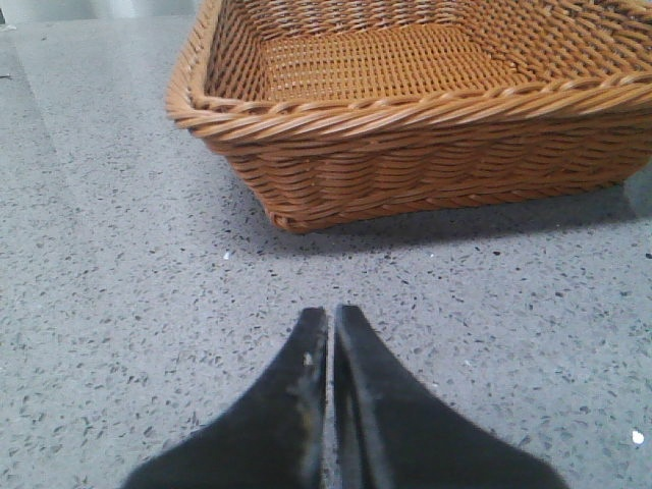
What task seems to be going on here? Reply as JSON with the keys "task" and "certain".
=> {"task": "possibly approaching a basket to put something in it or take something out", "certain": false}
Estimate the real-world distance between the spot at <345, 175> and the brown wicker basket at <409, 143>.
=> About 2.8 centimeters.
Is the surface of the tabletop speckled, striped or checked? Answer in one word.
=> Speckled
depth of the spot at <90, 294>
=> About 19.6 centimeters.
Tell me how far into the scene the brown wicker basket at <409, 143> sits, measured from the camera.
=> About 18.2 centimeters.
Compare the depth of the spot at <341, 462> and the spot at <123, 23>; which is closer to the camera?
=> The spot at <341, 462>.
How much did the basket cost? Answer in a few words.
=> Can't tell from the photo.
